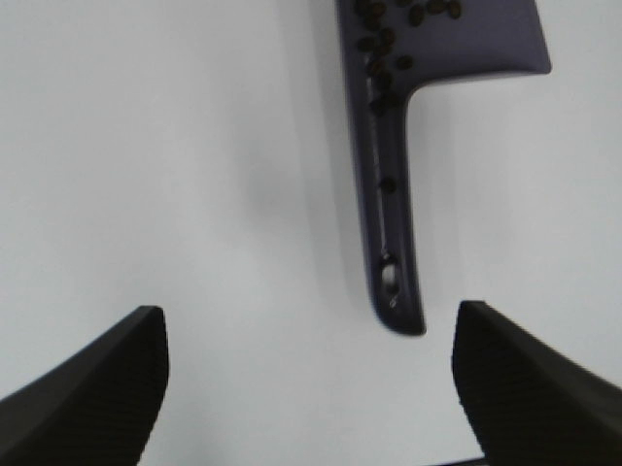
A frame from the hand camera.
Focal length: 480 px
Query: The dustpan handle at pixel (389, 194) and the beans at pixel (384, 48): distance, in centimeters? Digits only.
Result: 8.2
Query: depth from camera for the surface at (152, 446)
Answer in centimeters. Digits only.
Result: 31.4
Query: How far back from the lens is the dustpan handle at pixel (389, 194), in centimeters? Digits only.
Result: 27.9
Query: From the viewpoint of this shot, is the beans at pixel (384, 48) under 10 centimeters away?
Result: no
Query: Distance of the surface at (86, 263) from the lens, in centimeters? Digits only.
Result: 29.4
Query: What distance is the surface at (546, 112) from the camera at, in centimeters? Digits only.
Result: 28.5
